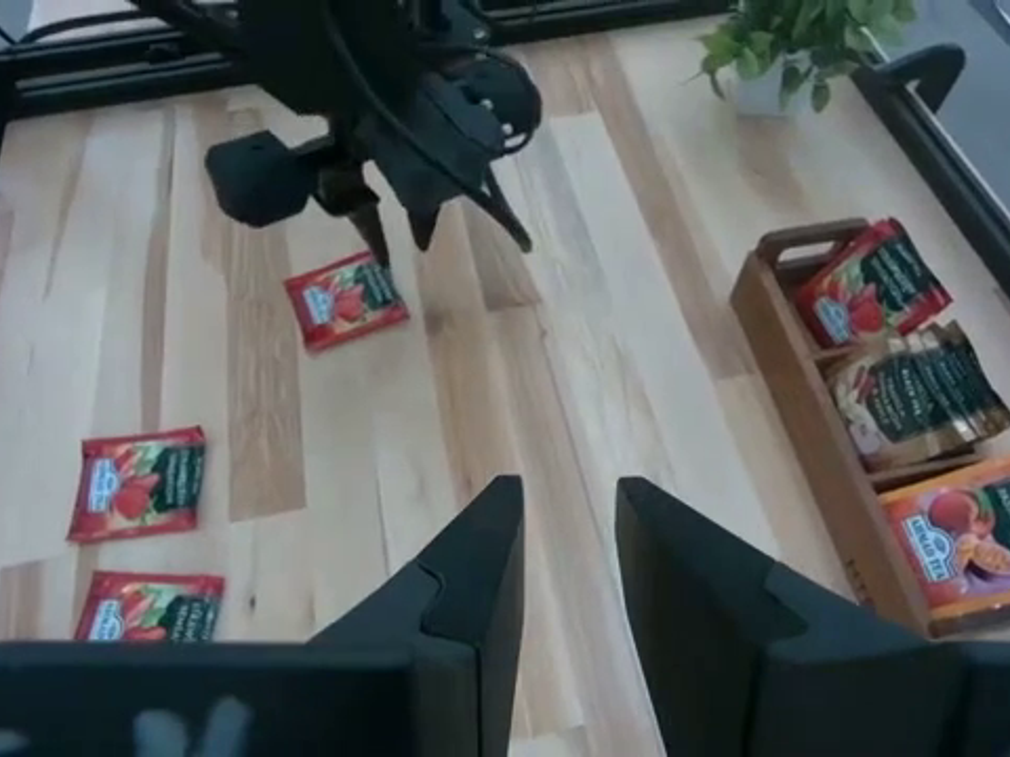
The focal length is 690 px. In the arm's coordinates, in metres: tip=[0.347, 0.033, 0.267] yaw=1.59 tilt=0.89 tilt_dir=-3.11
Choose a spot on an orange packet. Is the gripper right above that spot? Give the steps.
Orange packet: pixel (981, 533)
Going straight down, the gripper lands at: (530, 695)
Error right in the picture ≈ 0.219 m
Error up in the picture ≈ 0.067 m
Picture right, in the arm's axes = (cos(yaw), sin(yaw)) = (cos(1.59), sin(1.59)) = (-0.019, 1.000)
Picture up, in the arm's axes = (-sin(yaw), cos(yaw)) = (-1.000, -0.019)
Move = error right · picture right + error up · picture up = 0.219 · (-0.019, 1.000) + 0.067 · (-1.000, -0.019) = (-0.071, 0.218) m
New position = tip + move = (0.347, 0.033) + (-0.071, 0.218) = (0.276, 0.251) m
Length of the move = √((-0.071)² + 0.218²) = 0.229 m
Lined up (within 0.02 m)? 0.229 ≥ 0.02, so no
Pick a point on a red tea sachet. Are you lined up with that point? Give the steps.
Red tea sachet: pixel (139, 484)
Going straight down, the gripper lands at: (530, 695)
Error right in the picture ≈ -0.233 m
Error up in the picture ≈ 0.113 m
Picture right, in the arm's axes = (cos(yaw), sin(yaw)) = (cos(1.59), sin(1.59)) = (-0.019, 1.000)
Picture up, in the arm's axes = (-sin(yaw), cos(yaw)) = (-1.000, -0.019)
Move = error right · picture right + error up · picture up = -0.233 · (-0.019, 1.000) + 0.113 · (-1.000, -0.019) = (-0.109, -0.235) m
New position = tip + move = (0.347, 0.033) + (-0.109, -0.235) = (0.238, -0.202) m
Length of the move = √((-0.109)² + (-0.235)²) = 0.259 m
Lined up (within 0.02 m)? 0.259 ≥ 0.02, so no
